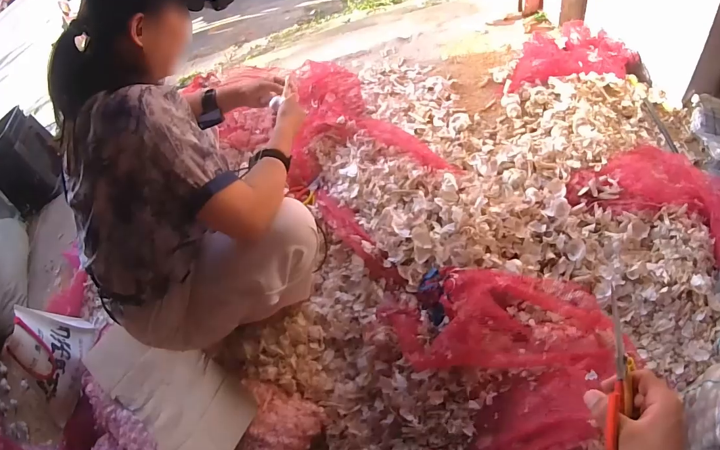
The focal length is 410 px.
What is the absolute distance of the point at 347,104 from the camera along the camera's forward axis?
1.313 meters

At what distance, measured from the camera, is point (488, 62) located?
4.317 ft

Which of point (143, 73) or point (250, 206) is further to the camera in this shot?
point (250, 206)

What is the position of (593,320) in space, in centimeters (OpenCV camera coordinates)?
(48.1, 21.1, 73.3)

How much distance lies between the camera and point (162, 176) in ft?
1.780

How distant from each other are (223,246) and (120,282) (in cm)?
21.6

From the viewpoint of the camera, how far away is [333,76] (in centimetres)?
138.8

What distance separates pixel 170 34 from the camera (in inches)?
21.37

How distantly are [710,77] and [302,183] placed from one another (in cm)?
133.9

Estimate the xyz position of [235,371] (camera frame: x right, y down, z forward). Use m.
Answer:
(-0.293, 0.331, 0.856)

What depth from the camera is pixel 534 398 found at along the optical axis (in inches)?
25.11

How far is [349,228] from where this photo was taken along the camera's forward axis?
96.7cm

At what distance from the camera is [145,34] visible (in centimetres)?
51.6

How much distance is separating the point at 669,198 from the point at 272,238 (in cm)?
95.2

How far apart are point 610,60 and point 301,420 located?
4.538 feet

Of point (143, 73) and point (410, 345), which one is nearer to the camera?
point (143, 73)

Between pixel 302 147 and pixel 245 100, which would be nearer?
pixel 245 100

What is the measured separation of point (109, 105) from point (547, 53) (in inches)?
51.32

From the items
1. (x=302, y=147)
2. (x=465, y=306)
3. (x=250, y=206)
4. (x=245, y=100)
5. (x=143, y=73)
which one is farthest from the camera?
(x=302, y=147)

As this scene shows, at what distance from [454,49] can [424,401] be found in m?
1.221

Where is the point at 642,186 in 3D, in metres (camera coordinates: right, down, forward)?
(0.699, -0.091, 0.831)

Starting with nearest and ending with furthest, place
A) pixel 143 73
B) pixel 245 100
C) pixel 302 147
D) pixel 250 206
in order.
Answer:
pixel 143 73, pixel 250 206, pixel 245 100, pixel 302 147

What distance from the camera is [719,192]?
78.8 centimetres
